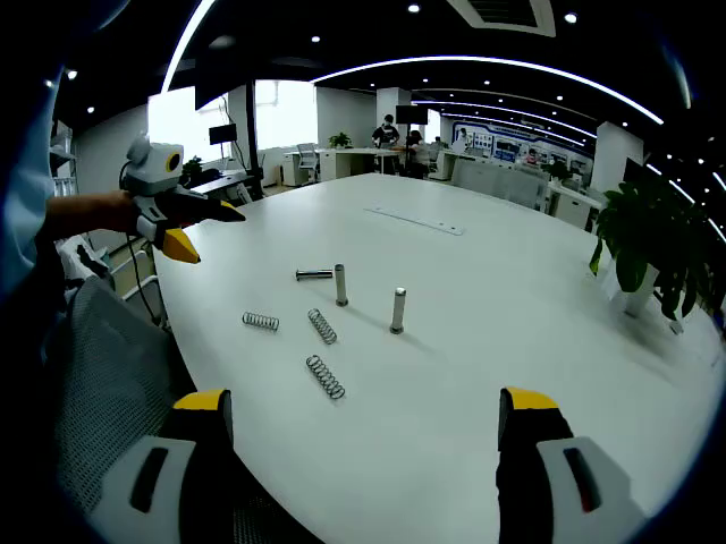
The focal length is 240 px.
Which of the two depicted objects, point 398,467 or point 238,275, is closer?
point 398,467

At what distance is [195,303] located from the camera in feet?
1.031

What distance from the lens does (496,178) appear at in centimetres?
90.6

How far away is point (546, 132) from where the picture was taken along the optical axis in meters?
4.122

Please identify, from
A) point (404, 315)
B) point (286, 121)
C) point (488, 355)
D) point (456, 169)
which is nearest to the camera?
point (488, 355)

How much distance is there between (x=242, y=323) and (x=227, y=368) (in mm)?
75

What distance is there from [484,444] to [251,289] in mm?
371

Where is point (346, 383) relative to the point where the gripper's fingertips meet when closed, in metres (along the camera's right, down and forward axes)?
(-0.024, 0.040, 0.094)

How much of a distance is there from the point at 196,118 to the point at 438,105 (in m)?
5.920

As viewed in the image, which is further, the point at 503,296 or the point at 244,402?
the point at 503,296

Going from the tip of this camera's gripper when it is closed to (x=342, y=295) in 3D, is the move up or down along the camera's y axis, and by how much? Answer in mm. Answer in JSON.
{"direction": "up", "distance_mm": 42}

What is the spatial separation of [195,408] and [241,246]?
48.4 cm

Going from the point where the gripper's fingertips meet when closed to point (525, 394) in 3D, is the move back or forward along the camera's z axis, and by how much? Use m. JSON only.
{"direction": "back", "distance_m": 0.042}

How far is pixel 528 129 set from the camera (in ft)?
14.473

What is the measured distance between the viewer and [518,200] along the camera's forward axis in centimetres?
86.3

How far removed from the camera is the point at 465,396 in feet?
0.661

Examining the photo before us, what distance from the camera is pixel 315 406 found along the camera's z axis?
196mm

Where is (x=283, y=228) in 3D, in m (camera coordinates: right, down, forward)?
(-0.210, -0.131, 0.564)

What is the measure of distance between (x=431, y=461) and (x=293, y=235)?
1.651ft

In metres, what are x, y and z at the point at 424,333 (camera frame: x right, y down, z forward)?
(0.069, 0.064, 0.276)

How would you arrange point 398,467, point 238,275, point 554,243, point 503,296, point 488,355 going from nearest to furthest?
point 398,467, point 488,355, point 503,296, point 238,275, point 554,243

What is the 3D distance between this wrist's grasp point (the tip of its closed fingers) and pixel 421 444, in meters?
0.095

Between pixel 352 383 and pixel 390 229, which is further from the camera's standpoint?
pixel 390 229

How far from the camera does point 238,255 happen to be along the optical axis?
0.447 metres

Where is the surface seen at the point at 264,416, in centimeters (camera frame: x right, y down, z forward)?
(-9.5, 12.6, 18.1)

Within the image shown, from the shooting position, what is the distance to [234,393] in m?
0.197

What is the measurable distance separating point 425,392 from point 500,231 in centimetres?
52.6
